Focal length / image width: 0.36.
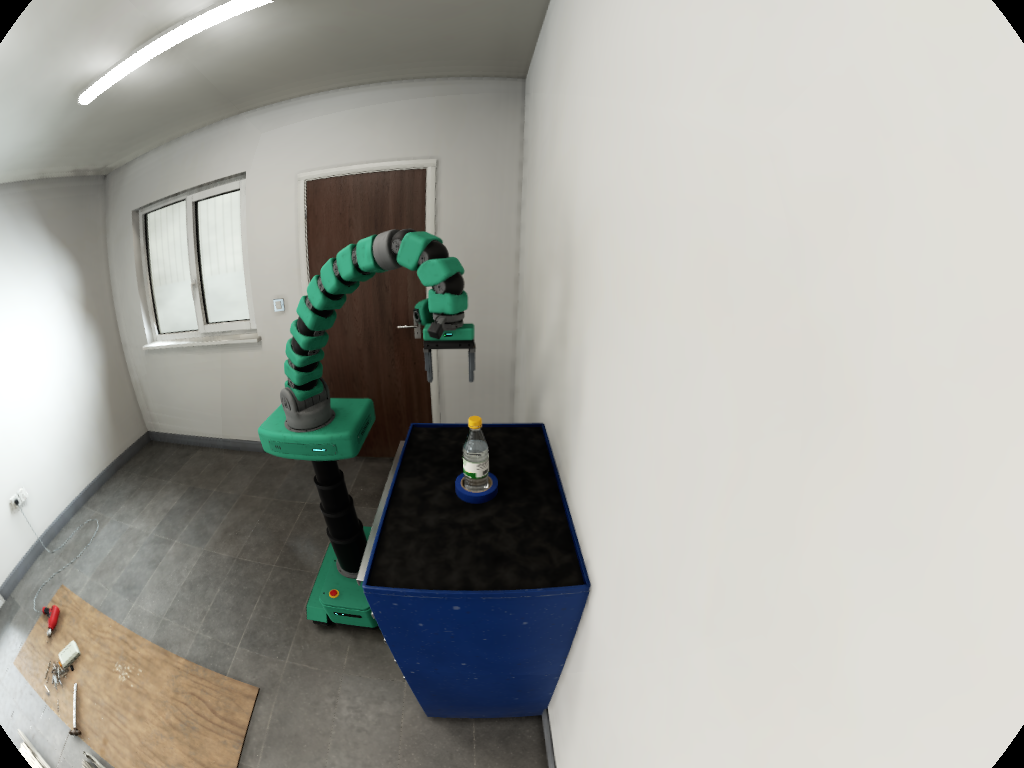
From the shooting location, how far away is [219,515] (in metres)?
1.830

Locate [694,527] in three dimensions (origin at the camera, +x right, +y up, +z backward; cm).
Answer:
(18.7, -14.7, -32.8)

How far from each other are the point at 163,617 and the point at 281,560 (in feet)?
2.759

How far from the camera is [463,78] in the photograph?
1.665 m

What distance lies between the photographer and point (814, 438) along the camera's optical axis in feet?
0.605

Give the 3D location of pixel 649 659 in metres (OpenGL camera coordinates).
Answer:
(0.183, -0.366, -0.374)

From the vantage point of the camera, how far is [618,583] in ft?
1.710

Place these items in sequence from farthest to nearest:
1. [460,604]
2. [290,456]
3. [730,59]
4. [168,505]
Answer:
[168,505]
[290,456]
[460,604]
[730,59]

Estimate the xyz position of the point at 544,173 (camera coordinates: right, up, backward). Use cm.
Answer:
(11.9, 77.2, -120.7)

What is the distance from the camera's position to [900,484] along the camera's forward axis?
112 mm

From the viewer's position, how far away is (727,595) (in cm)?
25.4

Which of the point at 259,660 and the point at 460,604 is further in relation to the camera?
the point at 259,660

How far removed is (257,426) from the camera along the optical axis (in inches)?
97.17

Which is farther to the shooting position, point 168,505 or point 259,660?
point 168,505

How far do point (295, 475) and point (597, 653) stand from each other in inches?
98.14

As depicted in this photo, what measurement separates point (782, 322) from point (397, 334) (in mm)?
2284

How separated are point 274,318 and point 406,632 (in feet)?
7.404

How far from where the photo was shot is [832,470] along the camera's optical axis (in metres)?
0.166

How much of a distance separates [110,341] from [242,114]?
2.304m

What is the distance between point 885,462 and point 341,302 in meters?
1.062

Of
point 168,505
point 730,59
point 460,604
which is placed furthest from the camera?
point 168,505

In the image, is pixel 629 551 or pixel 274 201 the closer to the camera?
pixel 629 551

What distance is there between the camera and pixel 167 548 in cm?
144.8
